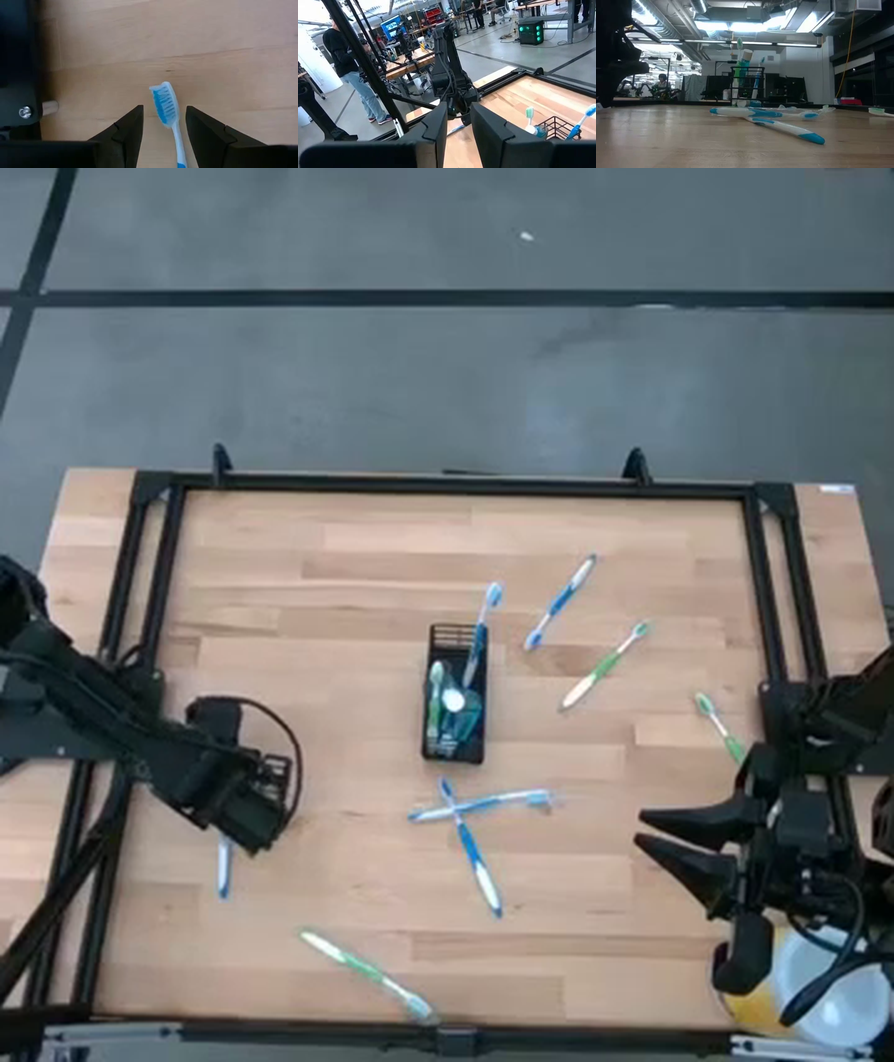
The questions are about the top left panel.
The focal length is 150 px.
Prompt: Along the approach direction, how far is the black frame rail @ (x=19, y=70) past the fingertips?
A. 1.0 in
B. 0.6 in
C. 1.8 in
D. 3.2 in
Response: B

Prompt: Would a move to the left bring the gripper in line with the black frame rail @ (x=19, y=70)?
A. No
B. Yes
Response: B

